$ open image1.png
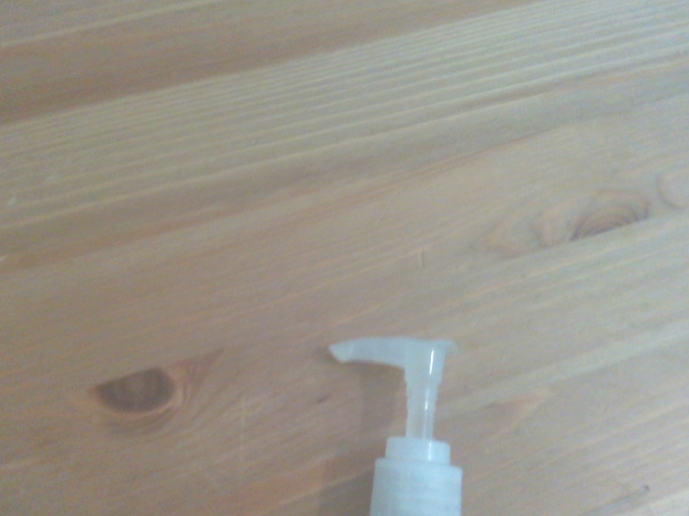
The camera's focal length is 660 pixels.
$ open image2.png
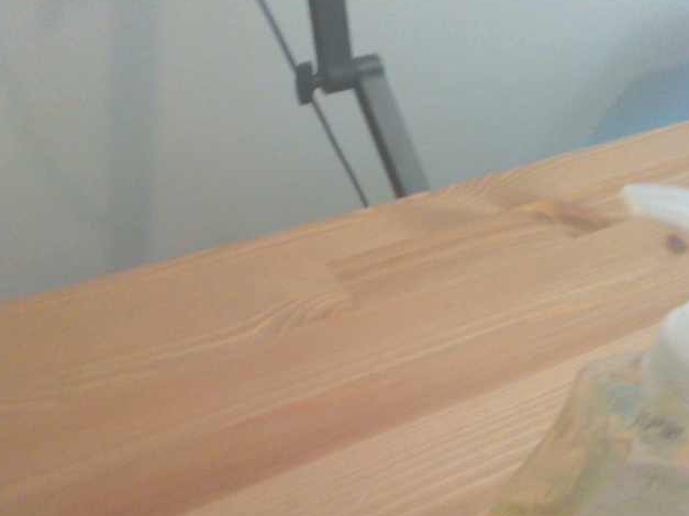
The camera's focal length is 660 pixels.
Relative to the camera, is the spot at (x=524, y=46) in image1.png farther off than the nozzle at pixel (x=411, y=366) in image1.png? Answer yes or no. Yes.
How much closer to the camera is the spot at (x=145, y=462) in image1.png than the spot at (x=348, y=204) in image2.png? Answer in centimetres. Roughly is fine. 65 centimetres.
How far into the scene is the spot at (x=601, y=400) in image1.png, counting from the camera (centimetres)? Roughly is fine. 24 centimetres.
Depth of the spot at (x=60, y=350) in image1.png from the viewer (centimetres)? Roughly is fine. 23 centimetres.
